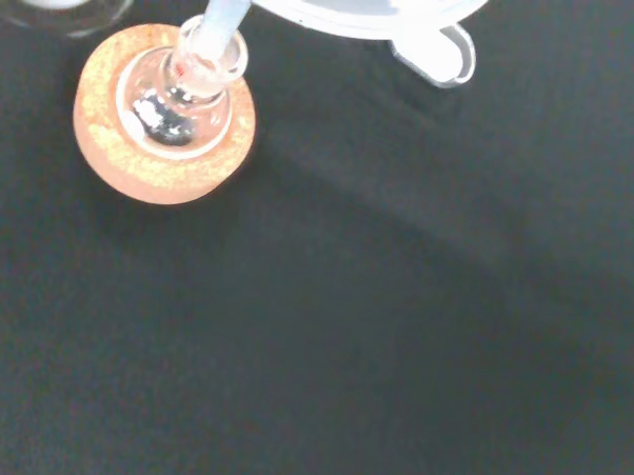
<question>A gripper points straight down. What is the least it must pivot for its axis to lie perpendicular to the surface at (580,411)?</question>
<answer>0 deg.</answer>
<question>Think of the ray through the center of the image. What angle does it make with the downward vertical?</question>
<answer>27 deg.</answer>
